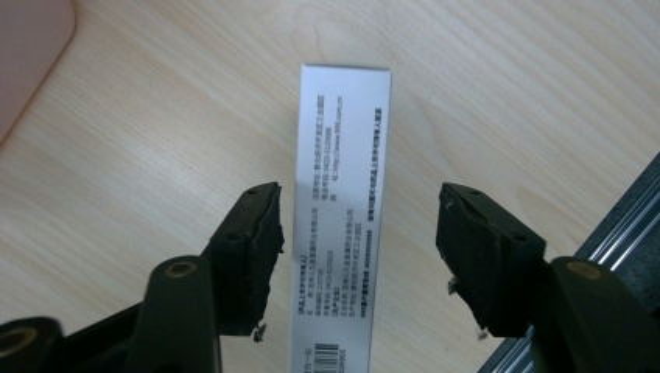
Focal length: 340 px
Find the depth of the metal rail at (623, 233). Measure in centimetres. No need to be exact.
97 centimetres
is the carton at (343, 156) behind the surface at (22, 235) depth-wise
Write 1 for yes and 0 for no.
0
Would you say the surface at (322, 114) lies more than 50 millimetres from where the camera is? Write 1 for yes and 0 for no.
1
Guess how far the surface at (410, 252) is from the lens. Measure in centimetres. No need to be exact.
21 centimetres
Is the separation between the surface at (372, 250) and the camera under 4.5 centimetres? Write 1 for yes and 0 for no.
0
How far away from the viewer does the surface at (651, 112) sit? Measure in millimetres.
205 millimetres
